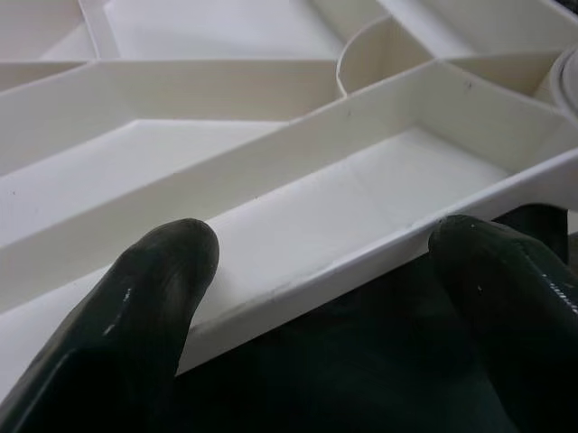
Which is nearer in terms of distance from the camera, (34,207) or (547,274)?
(547,274)

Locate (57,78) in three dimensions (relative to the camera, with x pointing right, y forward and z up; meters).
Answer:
(-0.097, 0.153, 0.057)

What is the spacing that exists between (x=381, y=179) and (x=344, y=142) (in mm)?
20

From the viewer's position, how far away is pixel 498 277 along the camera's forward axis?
0.071 meters

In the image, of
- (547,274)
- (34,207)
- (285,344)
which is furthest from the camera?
(34,207)

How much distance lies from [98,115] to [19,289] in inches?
3.36

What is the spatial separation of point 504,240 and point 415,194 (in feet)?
0.217

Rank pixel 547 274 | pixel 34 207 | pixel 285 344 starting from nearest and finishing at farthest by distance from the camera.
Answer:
pixel 547 274 → pixel 285 344 → pixel 34 207

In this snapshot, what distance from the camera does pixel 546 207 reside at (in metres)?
0.121

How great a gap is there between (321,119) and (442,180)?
2.04 inches

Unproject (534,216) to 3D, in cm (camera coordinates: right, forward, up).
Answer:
(7.8, 11.9, 0.0)

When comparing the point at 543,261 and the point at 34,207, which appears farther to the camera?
the point at 34,207

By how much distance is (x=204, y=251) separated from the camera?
8.6 centimetres

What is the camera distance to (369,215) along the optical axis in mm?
132

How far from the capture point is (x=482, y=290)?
7.6cm

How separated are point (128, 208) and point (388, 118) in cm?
10.0

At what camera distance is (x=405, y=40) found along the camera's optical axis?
6.02 inches

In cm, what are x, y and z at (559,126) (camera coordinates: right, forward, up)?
(8.5, 11.8, 2.9)

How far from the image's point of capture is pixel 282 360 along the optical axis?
4.46 inches

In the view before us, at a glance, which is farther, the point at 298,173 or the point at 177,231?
the point at 298,173

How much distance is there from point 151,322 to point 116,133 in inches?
5.54

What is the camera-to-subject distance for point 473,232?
0.081 meters

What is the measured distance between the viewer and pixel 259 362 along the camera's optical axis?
4.48 inches
